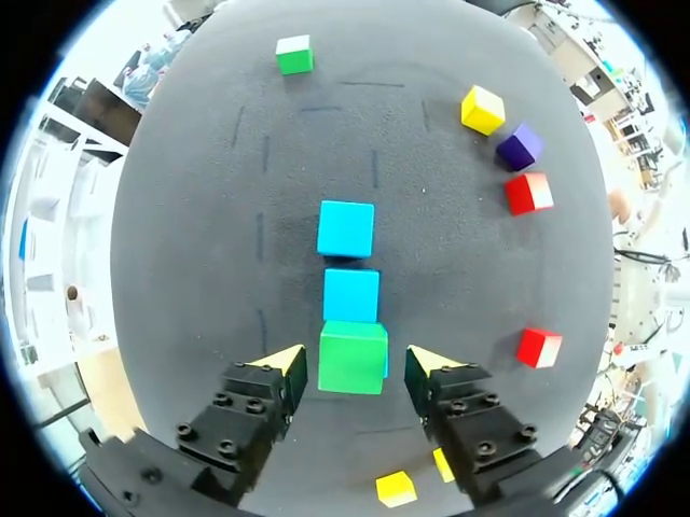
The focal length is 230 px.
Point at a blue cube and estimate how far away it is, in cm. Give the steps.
Position in the image: (346, 223)
Opposite edges: (343, 257), (348, 203)
Size in pixels = √((348 - 343)² + (257 - 203)²) = 54 px
True size ≈ 3.1 cm
Depth = focal length × true size / size in pixels = 230 × 3.1 / 54 = 13.2 cm
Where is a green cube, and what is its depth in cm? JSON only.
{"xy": [353, 350], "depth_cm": 9.5}
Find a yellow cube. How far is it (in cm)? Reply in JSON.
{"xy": [482, 110], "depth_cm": 13.1}
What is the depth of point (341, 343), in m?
0.096
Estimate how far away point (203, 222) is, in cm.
15.0
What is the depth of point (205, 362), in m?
0.148
